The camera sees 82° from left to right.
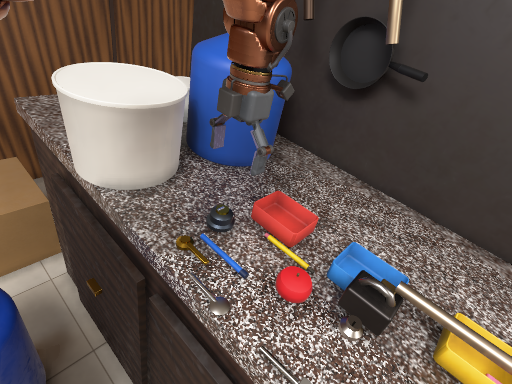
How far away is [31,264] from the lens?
4.850ft

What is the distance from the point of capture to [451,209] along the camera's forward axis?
833 millimetres

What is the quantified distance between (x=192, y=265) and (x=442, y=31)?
31.59 inches

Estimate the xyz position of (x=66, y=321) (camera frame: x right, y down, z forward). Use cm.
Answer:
(-83.1, 56.8, 129.3)

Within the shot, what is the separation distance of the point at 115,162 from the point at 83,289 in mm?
756

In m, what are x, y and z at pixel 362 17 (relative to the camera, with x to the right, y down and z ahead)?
(0.278, -0.456, 0.771)

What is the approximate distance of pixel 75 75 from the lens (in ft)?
2.143

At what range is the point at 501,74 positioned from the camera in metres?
0.675

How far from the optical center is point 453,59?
28.51 inches

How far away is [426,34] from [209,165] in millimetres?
665

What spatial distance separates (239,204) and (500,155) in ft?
2.141

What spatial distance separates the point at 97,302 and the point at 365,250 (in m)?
0.937

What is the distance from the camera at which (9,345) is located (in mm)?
814

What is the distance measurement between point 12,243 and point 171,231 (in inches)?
46.84

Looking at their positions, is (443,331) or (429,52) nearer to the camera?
(443,331)

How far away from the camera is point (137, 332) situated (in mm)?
808

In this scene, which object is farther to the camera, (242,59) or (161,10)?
(161,10)

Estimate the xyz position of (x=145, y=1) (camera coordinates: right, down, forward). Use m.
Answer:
(-0.716, -1.234, 1.911)

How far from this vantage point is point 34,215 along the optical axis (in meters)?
1.359

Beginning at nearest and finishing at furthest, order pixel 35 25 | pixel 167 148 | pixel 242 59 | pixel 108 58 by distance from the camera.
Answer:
pixel 242 59, pixel 167 148, pixel 35 25, pixel 108 58

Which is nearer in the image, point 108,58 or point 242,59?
point 242,59

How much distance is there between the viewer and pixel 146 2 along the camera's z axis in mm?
1918

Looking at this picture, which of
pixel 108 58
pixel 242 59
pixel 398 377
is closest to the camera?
pixel 242 59
